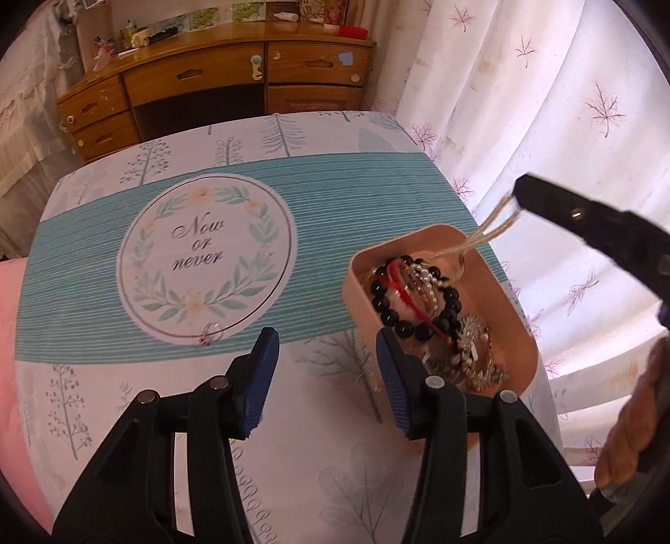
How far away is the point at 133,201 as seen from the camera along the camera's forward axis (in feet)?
0.847

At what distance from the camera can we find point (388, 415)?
0.182 meters

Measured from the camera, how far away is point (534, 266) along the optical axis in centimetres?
33.3

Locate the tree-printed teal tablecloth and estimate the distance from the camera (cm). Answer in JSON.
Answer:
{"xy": [327, 201], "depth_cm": 28.7}

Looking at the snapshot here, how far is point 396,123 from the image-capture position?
41.1 cm

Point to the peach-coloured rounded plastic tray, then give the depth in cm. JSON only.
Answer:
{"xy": [519, 334], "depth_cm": 18.8}

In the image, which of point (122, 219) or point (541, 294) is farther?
point (541, 294)

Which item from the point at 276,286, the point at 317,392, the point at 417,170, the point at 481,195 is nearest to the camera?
the point at 317,392

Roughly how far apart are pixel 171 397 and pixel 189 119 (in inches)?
38.09

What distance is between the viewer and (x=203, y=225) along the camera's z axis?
251 mm

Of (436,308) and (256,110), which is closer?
(436,308)

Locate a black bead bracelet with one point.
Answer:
(418, 301)

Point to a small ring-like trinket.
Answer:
(209, 334)

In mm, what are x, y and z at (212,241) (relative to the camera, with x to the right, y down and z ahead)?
(-118, -22, 243)

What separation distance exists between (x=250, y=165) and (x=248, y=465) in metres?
0.326

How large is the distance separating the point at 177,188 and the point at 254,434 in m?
0.284

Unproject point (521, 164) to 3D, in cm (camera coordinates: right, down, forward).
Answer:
(28.4, -14.4, 27.8)

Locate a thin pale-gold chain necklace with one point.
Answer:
(481, 238)

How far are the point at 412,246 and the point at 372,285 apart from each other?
0.063 meters

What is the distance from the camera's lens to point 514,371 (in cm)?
19.0

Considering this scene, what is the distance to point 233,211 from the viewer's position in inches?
10.42

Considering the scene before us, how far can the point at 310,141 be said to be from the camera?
13.55 inches
